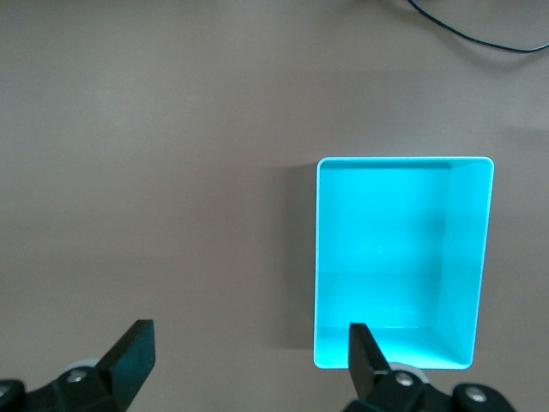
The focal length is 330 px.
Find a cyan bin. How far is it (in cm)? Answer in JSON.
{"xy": [403, 221], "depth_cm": 56.7}
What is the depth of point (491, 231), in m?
0.564
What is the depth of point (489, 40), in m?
0.513
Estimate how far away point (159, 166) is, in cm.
56.1
